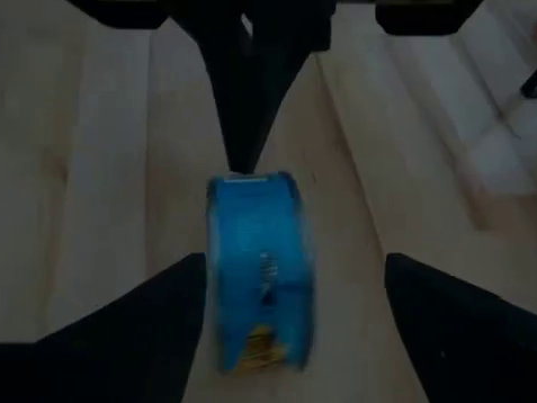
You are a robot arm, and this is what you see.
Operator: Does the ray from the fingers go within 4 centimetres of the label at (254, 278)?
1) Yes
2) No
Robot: 1)
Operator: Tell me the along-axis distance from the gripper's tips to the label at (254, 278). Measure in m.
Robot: 0.007 metres
